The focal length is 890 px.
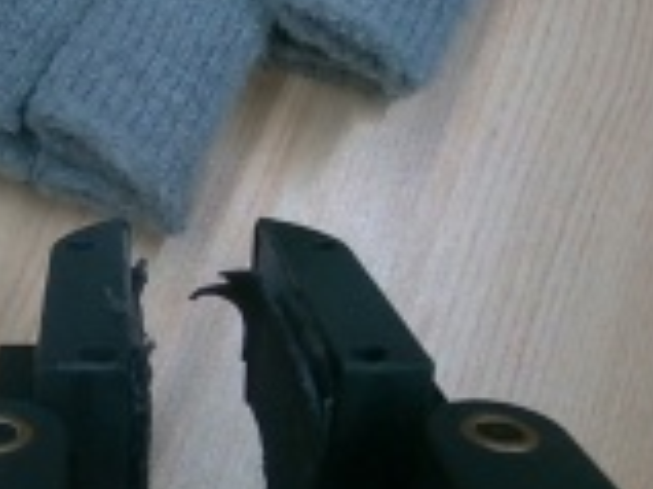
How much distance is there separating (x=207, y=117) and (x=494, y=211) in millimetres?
55

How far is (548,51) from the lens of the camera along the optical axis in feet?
0.575

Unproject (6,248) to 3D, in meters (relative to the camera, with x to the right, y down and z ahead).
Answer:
(-0.048, 0.000, 0.128)

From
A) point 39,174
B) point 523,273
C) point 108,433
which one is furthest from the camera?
point 523,273

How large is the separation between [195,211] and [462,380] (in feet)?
0.167

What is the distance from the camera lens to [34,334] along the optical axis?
0.414 ft

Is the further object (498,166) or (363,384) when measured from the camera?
(498,166)

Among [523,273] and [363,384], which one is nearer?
[363,384]

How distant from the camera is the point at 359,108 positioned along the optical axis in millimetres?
158

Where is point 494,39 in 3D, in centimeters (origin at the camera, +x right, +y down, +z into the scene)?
(2.8, -3.6, 17.2)

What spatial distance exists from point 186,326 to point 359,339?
5.7cm

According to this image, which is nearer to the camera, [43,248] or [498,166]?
[43,248]

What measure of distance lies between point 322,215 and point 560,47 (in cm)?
5.8

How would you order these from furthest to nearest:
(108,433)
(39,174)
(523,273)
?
(523,273), (39,174), (108,433)

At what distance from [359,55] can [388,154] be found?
0.068ft

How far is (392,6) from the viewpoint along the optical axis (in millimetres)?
142

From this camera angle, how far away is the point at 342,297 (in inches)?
3.61

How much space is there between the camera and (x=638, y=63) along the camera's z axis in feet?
0.597

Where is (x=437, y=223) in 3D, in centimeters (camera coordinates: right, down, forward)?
(1.7, -0.3, 15.7)

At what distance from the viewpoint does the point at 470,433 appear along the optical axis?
0.256 feet

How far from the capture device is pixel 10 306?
126 mm

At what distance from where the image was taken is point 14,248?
0.129 metres

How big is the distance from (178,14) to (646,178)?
3.56 inches
